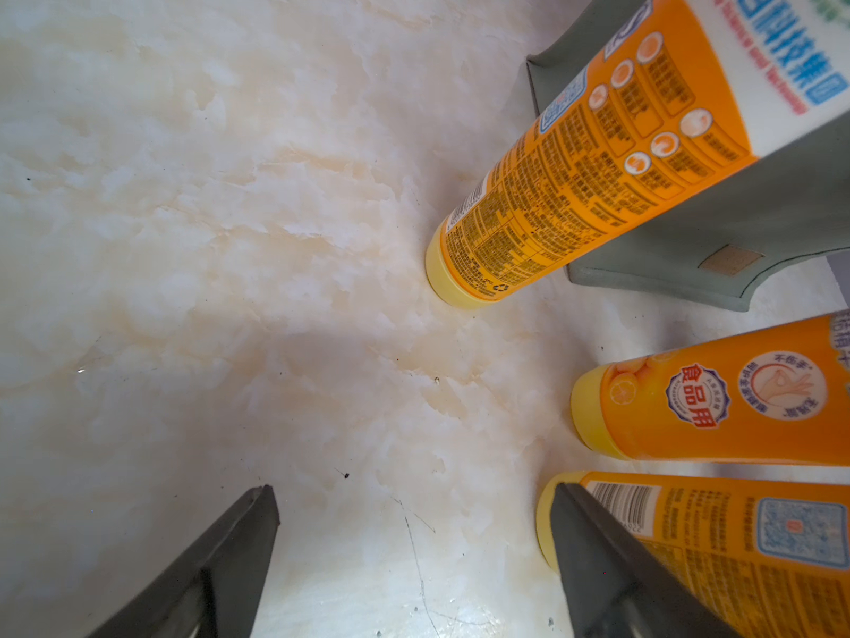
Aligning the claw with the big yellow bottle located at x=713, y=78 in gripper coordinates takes 7 centimetres right and 10 centimetres up.
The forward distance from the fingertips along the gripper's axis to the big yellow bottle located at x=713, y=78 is 4 centimetres.
